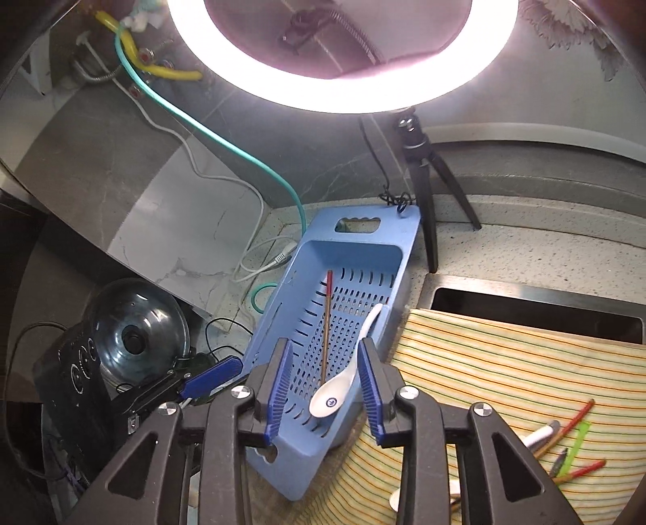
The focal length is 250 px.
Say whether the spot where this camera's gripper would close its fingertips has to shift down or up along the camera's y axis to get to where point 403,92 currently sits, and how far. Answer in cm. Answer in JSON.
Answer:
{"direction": "up", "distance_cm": 18.7}

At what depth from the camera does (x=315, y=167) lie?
392mm

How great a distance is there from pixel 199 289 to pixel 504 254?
0.549 m

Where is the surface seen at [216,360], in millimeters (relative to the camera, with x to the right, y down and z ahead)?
(-238, 176, 494)

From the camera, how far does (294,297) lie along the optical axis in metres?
0.379

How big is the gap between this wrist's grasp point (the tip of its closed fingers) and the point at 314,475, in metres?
0.176

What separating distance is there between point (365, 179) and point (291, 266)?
0.594 ft

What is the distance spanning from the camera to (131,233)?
0.351 meters

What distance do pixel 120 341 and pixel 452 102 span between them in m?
0.804

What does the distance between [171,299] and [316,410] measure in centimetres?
49.3

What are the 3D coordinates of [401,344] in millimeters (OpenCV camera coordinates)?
(86, 72, 266)

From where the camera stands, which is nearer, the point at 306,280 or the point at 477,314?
the point at 477,314

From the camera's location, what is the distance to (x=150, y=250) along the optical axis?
387 millimetres

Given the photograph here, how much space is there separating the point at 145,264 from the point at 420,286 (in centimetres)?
47.6

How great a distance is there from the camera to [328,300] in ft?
1.279

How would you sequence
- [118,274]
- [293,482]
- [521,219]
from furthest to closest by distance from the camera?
[118,274], [521,219], [293,482]

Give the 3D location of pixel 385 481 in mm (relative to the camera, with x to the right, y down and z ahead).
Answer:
(64, 210, 193)

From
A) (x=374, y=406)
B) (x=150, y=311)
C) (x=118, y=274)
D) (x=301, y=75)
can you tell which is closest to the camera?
(x=374, y=406)

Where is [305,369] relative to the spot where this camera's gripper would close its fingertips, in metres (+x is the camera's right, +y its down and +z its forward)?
(-0.030, 0.097, 0.227)

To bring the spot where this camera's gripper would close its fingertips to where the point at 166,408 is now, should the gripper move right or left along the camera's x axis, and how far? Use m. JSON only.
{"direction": "left", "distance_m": 0.055}

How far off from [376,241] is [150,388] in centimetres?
29.4

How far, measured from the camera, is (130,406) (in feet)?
0.453

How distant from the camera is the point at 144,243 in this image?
1.232 ft

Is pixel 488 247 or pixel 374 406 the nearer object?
pixel 374 406

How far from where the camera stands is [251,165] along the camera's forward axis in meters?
0.452

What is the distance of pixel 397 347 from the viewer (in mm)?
273

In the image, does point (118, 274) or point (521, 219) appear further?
point (118, 274)
